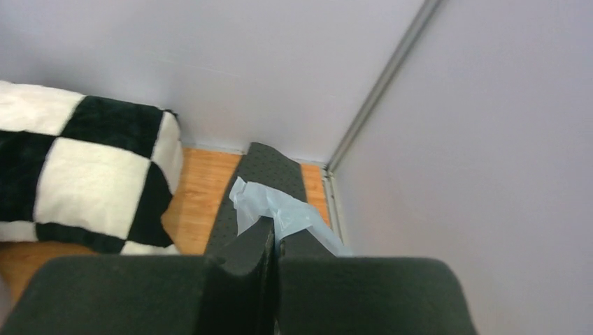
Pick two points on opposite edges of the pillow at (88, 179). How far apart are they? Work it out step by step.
Actual span ≈ 28.8 cm
Edges: (86, 246), (92, 96)
Span in pixels = √((92 − 86)² + (246 − 96)²) = 150 px
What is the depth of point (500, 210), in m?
0.418
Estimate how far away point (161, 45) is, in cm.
63.0
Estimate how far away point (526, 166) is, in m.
0.391
